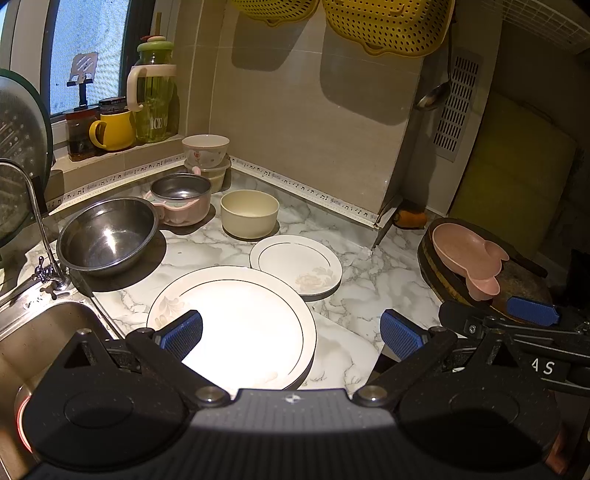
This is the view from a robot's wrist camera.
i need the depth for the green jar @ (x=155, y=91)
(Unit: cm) about 49.4 cm
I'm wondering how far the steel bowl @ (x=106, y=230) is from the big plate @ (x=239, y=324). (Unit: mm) about 318 mm
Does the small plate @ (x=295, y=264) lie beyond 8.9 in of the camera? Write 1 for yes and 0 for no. 1
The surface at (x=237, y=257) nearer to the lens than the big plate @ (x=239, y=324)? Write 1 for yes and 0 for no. 0
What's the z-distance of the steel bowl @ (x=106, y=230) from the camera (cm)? about 42.7 cm
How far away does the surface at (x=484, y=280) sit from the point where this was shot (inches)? about 15.4 in
